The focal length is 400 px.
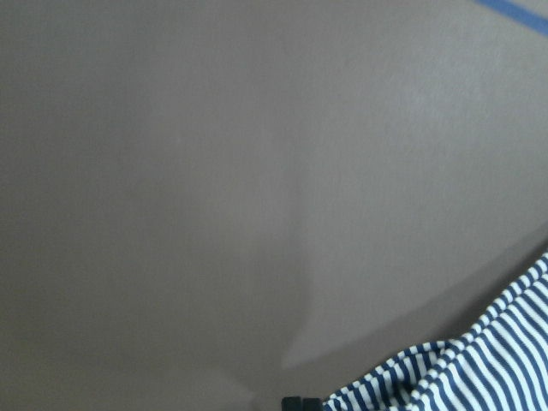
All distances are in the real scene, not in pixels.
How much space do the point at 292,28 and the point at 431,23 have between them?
0.249 feet

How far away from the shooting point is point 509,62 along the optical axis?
8.52 inches

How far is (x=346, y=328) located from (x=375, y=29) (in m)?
0.15

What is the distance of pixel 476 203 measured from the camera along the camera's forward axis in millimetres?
205

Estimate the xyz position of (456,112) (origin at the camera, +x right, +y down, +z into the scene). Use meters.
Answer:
(0.096, -0.050, 0.209)

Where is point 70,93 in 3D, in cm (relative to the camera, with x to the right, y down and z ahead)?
(-9.4, -5.3, 18.3)

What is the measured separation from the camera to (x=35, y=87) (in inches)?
7.13

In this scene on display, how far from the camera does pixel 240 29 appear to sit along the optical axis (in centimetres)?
19.8

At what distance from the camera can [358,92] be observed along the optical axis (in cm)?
20.3

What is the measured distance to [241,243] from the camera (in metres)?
0.19

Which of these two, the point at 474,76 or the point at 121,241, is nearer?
the point at 121,241

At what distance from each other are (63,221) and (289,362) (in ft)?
0.39

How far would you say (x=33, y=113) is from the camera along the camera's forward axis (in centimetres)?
18.0

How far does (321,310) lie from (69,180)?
0.13 m

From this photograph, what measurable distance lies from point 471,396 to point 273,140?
5.66 inches

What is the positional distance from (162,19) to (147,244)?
0.357 ft

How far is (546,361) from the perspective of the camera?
179 millimetres

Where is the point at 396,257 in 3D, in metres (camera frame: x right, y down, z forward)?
(0.060, 0.024, 0.196)

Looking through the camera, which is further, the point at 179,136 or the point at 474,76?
the point at 474,76

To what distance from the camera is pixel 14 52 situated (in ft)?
0.60

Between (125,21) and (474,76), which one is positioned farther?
(474,76)
